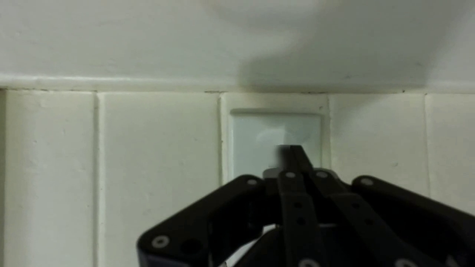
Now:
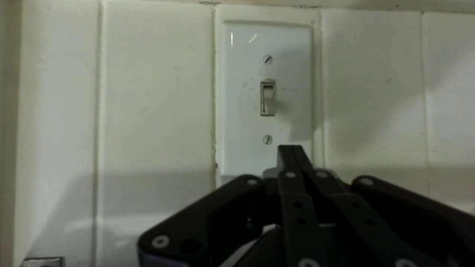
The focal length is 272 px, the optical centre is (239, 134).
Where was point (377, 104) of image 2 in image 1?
hidden
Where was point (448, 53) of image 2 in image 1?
[450, 133]
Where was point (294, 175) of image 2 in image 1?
on the gripper
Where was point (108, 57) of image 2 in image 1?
[106, 155]
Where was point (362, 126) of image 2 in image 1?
hidden
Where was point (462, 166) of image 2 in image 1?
hidden
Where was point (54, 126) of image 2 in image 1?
[48, 237]
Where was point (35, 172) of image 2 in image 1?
out of view
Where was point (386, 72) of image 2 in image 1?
[393, 156]
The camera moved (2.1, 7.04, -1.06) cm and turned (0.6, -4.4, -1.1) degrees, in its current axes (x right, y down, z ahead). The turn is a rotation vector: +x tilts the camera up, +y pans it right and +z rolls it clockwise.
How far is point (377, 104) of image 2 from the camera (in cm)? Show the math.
In image 1: hidden, so can't triangulate
Depth by eye ~ 21.2 cm
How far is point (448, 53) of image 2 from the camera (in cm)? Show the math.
In image 1: (450, 133)
Lens distortion: small
With the camera's turn undone = (450, 133) rotated by (-0.6, 4.4, 1.1) degrees = (486, 140)
Disparity in y = 140 - 53 = 87 px
Pixels from centre = 140 - 134 = 6 px
Depth = (focal length * move down - pixels from centre * move ahead) / disparity = (272 * 7.04 - 6 * (-1.06)) / 87 = (1914.88 - (-6.36)) / 87 = 1921.24 / 87 = 22.1 cm
